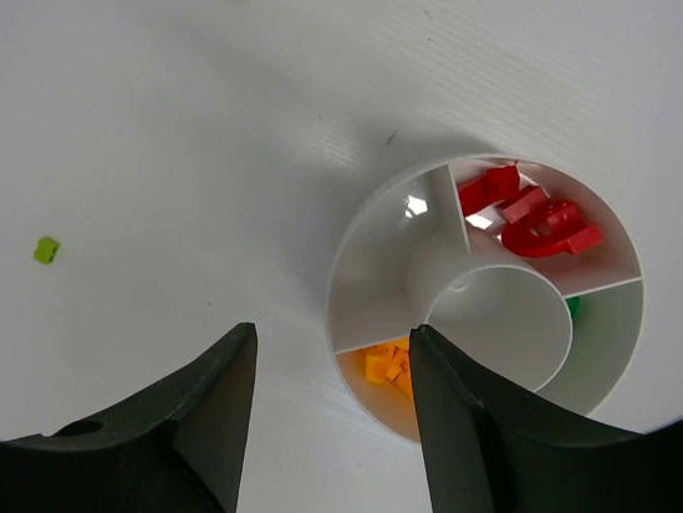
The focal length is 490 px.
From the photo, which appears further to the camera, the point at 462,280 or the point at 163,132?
the point at 163,132

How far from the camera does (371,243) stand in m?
0.30

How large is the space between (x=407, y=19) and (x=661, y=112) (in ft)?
0.53

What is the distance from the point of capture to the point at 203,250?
1.063ft

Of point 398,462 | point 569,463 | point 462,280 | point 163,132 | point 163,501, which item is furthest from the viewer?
point 398,462

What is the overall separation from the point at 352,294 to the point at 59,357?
0.724ft

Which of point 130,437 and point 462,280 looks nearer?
point 130,437

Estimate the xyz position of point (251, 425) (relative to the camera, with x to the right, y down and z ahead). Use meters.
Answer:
(-0.065, 0.121, 0.350)

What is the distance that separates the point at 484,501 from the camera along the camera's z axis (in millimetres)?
74

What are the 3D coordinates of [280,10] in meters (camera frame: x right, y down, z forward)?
(-0.036, -0.146, 0.290)

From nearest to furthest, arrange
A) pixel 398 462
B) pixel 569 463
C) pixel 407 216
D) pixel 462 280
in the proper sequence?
pixel 569 463
pixel 462 280
pixel 407 216
pixel 398 462

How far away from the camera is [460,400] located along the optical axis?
87 millimetres

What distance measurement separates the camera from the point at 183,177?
0.31m

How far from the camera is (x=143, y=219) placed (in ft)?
1.05

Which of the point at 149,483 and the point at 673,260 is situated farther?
the point at 673,260

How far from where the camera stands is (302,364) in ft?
1.11

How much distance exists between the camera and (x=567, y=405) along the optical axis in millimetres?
241

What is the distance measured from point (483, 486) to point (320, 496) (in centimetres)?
32.2

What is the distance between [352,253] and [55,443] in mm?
242

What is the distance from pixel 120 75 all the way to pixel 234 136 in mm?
80

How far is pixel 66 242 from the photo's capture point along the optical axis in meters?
0.33

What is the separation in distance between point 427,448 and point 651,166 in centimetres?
26.6

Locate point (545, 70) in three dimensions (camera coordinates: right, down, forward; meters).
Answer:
(0.121, -0.110, 0.289)
